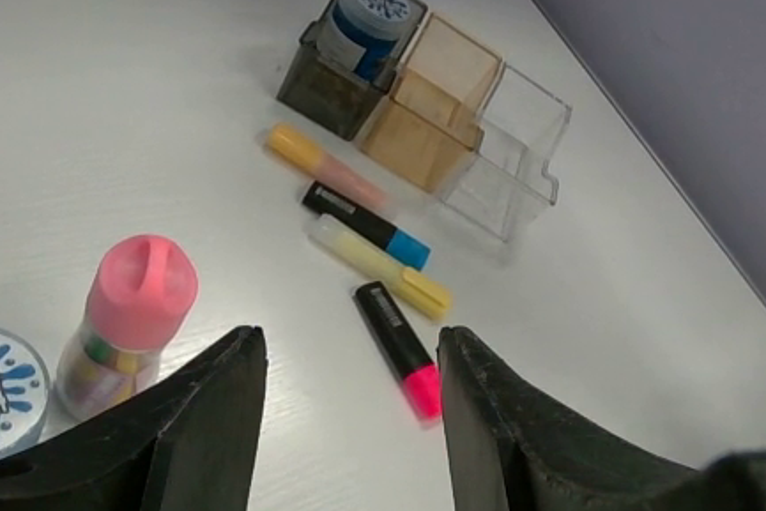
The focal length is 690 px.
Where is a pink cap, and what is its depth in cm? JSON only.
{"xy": [145, 287], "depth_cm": 27.7}
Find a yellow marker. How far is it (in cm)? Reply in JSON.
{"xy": [432, 297], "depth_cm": 50.8}
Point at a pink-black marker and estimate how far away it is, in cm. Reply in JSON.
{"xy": [416, 372], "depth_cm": 46.7}
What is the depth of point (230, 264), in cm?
46.0
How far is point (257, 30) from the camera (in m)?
0.61
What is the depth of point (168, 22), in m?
0.56
